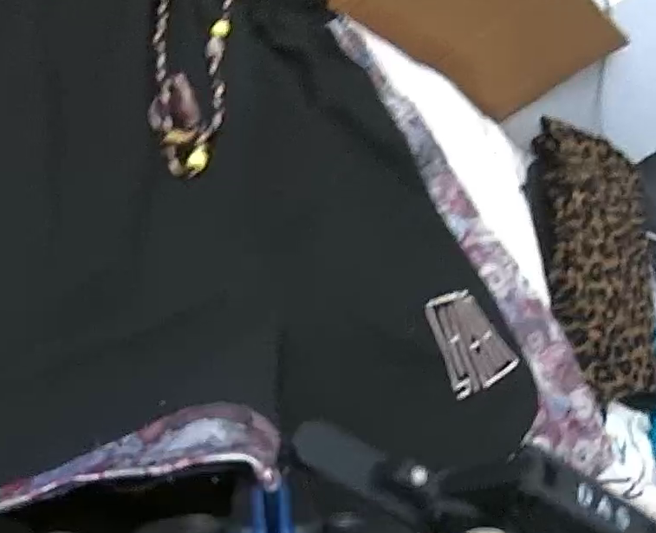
Can you tell how far the point at (473, 84) is from the camera in mm?
736 mm

Of the point at (383, 432) and the point at (45, 245), which one is farther from the camera?
the point at (383, 432)

What is the distance between the camera and the point at (308, 396) in mm?
365 mm

